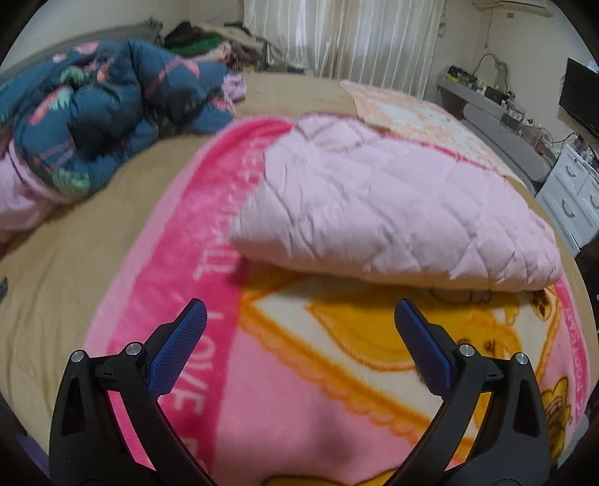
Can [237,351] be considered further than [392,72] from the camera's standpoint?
No

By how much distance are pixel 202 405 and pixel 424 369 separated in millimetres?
203

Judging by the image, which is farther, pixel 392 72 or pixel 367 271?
pixel 392 72

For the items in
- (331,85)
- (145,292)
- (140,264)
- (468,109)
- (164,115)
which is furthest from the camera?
(468,109)

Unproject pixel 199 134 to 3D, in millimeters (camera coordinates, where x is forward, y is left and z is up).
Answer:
(546, 273, 285)

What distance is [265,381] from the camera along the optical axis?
19.3 centimetres

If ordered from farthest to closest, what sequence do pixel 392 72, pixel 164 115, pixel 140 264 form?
pixel 392 72 → pixel 164 115 → pixel 140 264

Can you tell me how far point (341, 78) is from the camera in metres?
2.026

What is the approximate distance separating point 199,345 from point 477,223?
1.137 feet

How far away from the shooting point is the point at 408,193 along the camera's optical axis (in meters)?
0.231

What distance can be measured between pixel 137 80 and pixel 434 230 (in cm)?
69.8

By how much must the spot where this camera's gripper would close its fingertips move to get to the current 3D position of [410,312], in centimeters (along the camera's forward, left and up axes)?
(-3.6, -5.2, 0.0)

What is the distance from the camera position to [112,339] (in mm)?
186

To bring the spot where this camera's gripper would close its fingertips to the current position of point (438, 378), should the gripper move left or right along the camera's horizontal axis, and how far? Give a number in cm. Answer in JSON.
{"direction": "right", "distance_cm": 5.0}

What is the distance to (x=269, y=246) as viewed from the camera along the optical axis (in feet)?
0.722

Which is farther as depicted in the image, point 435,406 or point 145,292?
point 145,292

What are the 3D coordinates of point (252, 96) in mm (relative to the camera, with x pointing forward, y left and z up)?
(827, 198, 598)

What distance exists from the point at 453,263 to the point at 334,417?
0.670 ft

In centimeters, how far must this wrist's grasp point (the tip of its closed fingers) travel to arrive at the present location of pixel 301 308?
12.8

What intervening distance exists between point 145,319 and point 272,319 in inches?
6.03

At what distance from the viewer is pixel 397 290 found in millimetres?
267

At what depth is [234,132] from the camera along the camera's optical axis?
0.483 meters

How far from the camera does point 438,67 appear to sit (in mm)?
1756

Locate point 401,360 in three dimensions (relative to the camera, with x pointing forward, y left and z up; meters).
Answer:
(0.208, -0.111, -0.133)

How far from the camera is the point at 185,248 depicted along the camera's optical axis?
0.296 meters

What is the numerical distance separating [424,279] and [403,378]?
0.365ft

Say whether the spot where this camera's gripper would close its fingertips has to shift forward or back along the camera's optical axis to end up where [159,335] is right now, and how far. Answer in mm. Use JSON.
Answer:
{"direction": "back", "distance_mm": 57}
